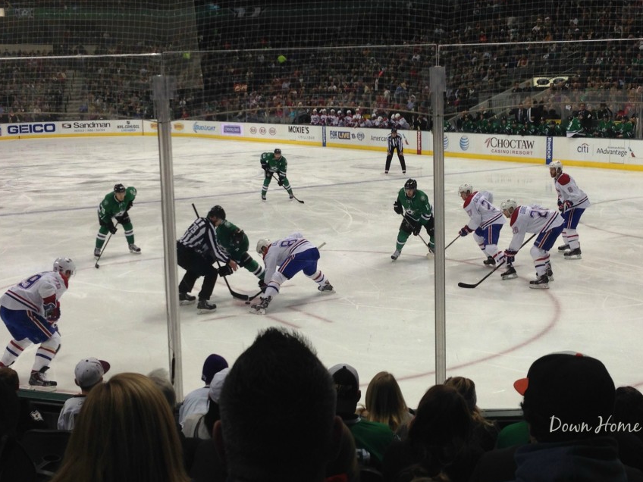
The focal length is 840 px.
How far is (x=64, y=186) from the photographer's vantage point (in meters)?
15.9

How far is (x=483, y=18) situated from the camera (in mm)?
21540

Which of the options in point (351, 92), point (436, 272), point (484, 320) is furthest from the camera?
point (484, 320)

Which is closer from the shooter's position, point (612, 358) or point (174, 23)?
point (612, 358)

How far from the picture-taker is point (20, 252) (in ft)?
33.7

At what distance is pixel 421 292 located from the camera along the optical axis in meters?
8.42

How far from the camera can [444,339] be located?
15.2 feet

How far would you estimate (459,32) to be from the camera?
21721 mm

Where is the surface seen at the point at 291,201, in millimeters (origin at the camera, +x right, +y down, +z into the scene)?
(-491, -640, 13760)

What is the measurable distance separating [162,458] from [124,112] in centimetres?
336

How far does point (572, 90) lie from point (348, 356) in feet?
8.66

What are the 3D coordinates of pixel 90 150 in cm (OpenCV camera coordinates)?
(-608, -239, 2216)

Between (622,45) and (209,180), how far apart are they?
12.6m

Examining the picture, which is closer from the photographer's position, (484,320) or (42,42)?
(484,320)

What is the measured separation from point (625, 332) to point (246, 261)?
3.52 meters

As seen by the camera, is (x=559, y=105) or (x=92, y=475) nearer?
(x=92, y=475)

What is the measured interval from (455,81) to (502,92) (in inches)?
22.1

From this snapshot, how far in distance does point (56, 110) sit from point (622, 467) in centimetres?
458

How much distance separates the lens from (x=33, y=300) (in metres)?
6.01

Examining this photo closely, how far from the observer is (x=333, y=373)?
3277 mm

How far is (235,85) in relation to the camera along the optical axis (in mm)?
5081

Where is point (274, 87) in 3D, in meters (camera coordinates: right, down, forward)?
(-0.29, -0.95, 5.19)

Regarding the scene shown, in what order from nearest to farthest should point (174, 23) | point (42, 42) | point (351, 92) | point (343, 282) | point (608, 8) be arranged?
point (351, 92), point (343, 282), point (174, 23), point (42, 42), point (608, 8)
